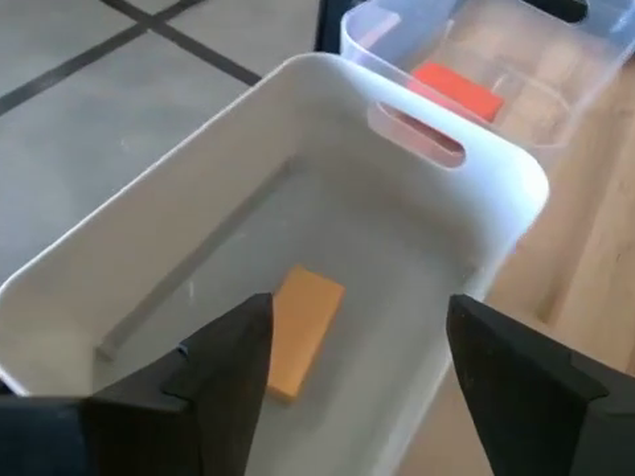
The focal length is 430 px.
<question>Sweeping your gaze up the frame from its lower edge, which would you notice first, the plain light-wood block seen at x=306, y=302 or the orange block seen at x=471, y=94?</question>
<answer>the plain light-wood block</answer>
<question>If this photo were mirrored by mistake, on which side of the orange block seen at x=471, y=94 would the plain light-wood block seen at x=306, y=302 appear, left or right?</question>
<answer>right</answer>
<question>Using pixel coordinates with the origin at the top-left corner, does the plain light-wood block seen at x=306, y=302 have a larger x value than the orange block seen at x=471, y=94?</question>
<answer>no</answer>
